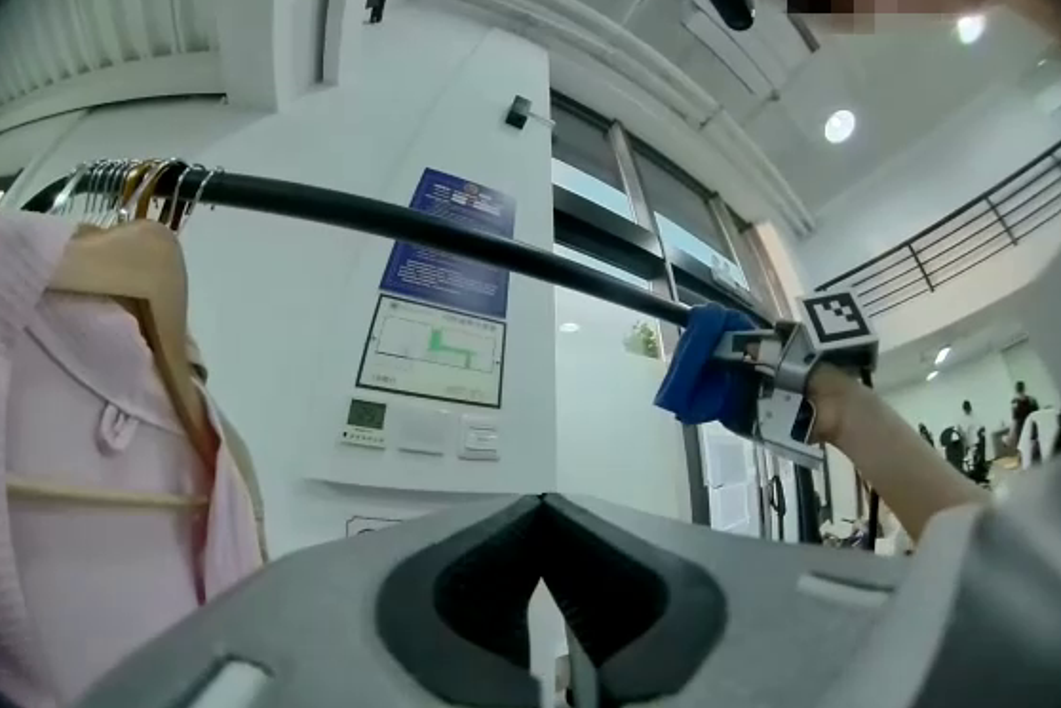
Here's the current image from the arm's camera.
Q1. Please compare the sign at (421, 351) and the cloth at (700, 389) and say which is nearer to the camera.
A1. cloth

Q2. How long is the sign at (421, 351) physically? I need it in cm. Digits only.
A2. 28.8

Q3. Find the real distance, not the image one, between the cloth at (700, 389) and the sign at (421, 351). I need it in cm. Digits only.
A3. 51.3

